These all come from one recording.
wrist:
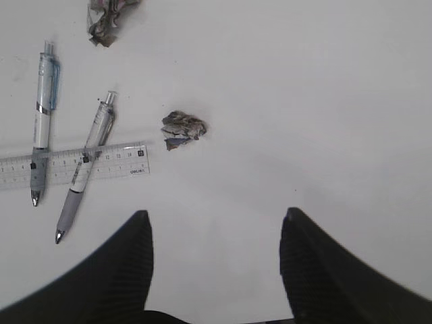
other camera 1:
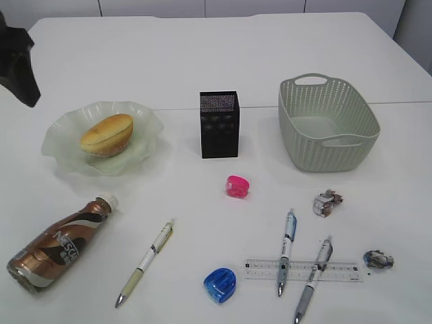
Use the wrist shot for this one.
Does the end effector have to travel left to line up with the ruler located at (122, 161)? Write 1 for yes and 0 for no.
1
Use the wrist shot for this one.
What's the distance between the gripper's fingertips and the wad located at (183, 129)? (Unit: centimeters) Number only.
16.1
